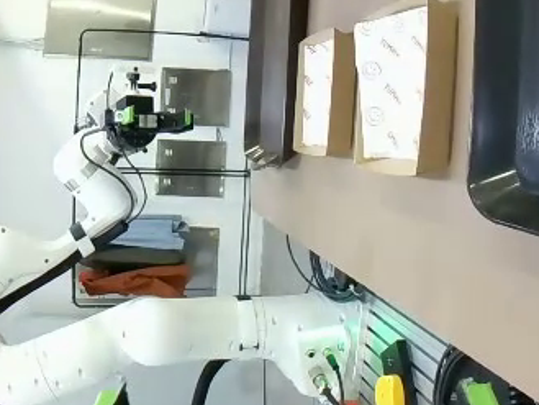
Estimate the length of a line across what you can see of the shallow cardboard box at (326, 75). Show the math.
Actual size ≈ 14.7 cm
Endpoints: (323, 155), (329, 29)
Size in the image = √((329 − 323)² + (155 − 29)²) = 126 px
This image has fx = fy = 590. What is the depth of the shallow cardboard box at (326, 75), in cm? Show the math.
Distance from the camera = focal length × actual size ÷ size in the image = 590 × 14.7 ÷ 126 = 68.8 cm
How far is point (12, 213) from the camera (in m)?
4.176
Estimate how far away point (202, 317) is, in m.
0.962
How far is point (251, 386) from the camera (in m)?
4.605
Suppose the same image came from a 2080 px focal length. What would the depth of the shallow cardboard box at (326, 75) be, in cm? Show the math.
Distance from the camera = focal length × actual size ÷ size in the image = 2080 × 14.7 ÷ 126 = 242.7 cm
